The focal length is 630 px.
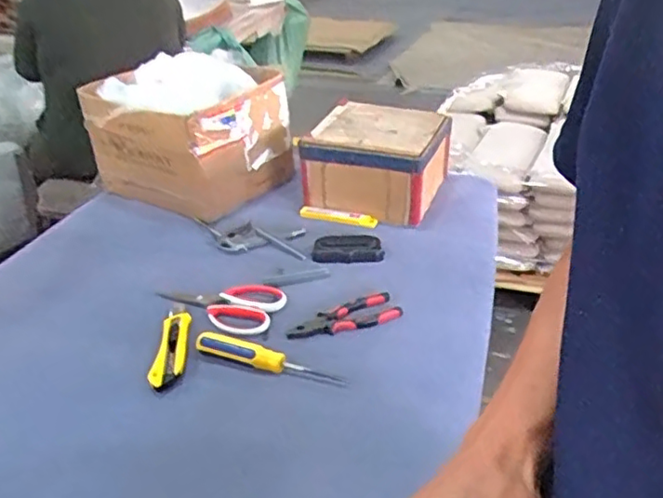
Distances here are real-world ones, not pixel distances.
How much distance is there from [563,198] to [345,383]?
4.538 feet

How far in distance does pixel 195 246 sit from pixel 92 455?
14.58 inches

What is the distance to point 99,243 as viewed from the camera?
3.569 ft

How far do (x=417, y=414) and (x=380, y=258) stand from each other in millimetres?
300

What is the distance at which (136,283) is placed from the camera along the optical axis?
962 millimetres

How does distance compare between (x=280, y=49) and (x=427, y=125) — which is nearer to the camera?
(x=427, y=125)

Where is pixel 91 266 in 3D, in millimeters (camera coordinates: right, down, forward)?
(-385, 28, 1024)

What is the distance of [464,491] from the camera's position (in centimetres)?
30.5

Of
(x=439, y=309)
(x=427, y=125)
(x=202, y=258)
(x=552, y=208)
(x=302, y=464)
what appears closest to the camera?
(x=302, y=464)

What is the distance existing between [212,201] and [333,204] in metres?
0.206

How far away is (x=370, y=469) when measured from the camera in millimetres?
672

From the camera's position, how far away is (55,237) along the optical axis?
1091 mm

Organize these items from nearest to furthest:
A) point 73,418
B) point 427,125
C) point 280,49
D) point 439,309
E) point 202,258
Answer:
point 73,418 → point 439,309 → point 202,258 → point 427,125 → point 280,49

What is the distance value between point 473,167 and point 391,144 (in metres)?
1.028

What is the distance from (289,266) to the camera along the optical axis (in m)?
0.972

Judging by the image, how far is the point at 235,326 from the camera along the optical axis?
84.5 cm

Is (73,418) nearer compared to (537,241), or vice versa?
(73,418)

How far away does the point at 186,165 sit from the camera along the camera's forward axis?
3.392 feet

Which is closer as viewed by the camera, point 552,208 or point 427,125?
point 427,125

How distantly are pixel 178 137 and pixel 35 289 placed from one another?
0.325 m

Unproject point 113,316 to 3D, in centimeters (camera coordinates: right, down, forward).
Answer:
(-30.9, 9.5, 90.7)

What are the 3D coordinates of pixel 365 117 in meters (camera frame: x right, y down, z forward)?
(0.064, -0.242, 1.165)

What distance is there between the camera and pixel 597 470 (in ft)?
0.880
